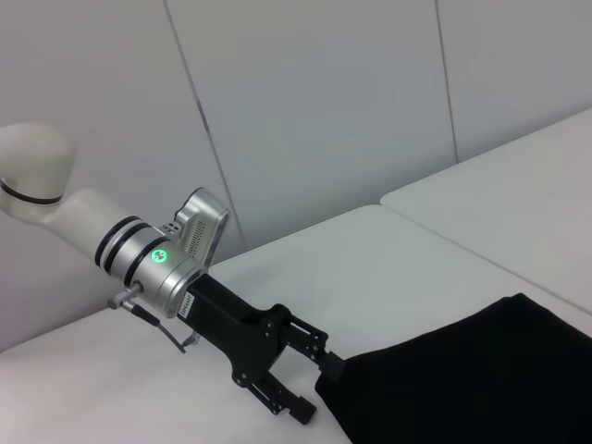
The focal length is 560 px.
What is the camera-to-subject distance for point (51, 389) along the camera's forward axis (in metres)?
0.649

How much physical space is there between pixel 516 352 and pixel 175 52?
58.1cm

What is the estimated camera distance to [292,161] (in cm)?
89.4

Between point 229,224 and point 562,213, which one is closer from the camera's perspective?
point 562,213

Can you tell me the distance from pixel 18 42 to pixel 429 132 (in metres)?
0.626

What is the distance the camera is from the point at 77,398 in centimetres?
62.2

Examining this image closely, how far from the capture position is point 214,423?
52.8cm

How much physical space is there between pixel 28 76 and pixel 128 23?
0.479 ft

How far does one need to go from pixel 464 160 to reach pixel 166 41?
0.539m

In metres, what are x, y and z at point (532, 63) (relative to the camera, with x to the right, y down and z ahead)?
(0.392, -0.272, 0.960)

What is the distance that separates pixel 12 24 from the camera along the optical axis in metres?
0.708

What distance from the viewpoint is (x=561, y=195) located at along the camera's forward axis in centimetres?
75.6

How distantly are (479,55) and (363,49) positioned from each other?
0.207 metres

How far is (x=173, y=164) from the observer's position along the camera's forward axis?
837mm

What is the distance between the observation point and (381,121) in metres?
0.916

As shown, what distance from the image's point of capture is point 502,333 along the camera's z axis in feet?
1.745

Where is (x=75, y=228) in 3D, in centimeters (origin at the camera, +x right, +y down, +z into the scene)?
(-19.9, 0.4, 49.8)

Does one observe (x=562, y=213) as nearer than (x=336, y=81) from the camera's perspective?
Yes

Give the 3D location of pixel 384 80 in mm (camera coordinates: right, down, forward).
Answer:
(132, -227, 892)

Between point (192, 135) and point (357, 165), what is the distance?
27.5cm

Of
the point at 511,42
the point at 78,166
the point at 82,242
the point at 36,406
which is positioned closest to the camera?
the point at 82,242

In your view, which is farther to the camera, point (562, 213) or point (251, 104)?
point (251, 104)

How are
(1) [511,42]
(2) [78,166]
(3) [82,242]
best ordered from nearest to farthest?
(3) [82,242] → (2) [78,166] → (1) [511,42]
